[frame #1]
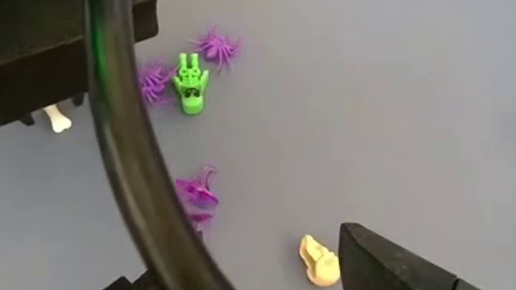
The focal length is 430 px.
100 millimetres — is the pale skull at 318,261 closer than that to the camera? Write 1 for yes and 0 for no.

0

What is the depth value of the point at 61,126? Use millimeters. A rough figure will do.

The camera is 212 millimetres from the point at 61,126.

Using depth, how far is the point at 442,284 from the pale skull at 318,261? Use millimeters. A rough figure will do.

About 127 millimetres, straight-line.

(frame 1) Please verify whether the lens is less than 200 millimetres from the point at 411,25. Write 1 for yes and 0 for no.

0

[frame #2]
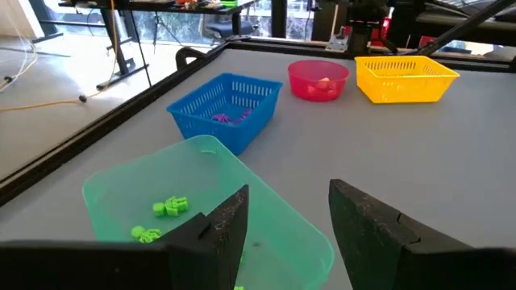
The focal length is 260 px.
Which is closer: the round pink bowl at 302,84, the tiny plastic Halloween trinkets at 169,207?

The tiny plastic Halloween trinkets is closest.

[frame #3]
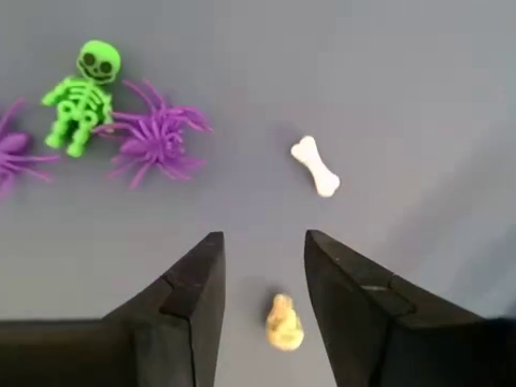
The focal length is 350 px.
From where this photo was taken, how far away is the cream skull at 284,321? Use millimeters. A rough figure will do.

Maybe 150 millimetres.

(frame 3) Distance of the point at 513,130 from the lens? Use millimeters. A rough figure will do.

About 165 millimetres from the camera.

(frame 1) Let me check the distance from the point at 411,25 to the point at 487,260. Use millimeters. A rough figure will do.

roughly 152 millimetres

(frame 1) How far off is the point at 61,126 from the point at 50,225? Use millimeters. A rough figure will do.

Looks like 52 millimetres.

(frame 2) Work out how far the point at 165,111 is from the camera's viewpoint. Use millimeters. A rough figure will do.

It's 458 millimetres away.

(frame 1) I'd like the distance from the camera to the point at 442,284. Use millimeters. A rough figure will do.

The depth is 73 millimetres.

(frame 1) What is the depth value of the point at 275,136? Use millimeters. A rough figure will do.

The point at 275,136 sits about 234 millimetres away.

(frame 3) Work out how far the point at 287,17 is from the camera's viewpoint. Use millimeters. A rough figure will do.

The point at 287,17 sits about 118 millimetres away.

